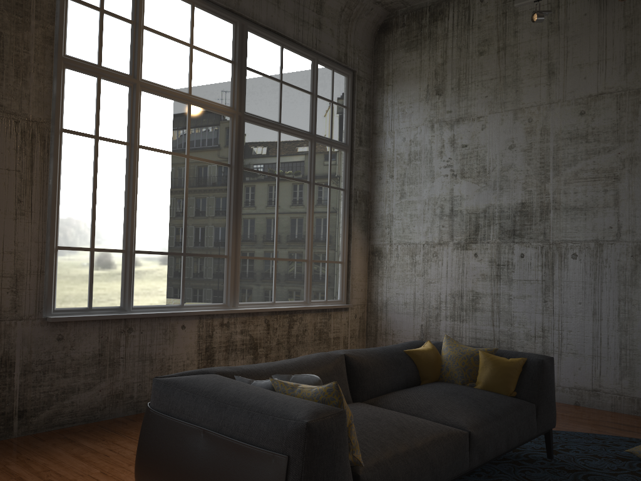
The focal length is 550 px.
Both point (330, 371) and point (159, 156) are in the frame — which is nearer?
point (330, 371)

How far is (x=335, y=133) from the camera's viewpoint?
25.5 feet

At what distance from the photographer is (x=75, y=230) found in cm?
498

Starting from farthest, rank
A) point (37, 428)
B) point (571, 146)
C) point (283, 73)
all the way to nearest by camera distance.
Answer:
1. point (283, 73)
2. point (571, 146)
3. point (37, 428)

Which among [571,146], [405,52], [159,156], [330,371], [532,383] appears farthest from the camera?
[405,52]

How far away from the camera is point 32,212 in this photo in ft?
15.2

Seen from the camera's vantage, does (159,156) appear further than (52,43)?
Yes

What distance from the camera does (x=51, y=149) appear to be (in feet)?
15.7

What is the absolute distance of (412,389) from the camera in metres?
4.03

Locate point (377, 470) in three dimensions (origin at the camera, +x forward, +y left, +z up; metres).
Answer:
(2.67, -0.27, -1.02)

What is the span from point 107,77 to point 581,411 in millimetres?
5930

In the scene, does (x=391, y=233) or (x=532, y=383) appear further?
(x=391, y=233)

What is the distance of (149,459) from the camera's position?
2.93 m

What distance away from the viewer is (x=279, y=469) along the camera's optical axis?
2316 millimetres

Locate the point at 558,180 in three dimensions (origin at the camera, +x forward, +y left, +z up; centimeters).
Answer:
(652, -279, 91)

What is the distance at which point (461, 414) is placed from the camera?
3.57 metres

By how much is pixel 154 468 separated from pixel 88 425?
7.88 ft

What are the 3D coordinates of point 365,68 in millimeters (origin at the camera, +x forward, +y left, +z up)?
(8189, -670, 2800)

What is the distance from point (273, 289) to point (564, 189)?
12.0ft

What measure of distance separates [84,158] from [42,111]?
1.70 ft

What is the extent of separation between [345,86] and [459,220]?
253cm

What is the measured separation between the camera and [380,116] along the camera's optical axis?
821 cm

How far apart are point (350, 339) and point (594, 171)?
3.82 metres
